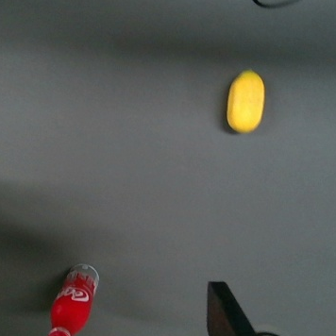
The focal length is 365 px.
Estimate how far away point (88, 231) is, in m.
0.596
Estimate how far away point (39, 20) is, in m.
0.555
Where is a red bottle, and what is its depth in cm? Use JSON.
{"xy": [70, 310], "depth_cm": 47.6}
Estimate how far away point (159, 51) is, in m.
0.553
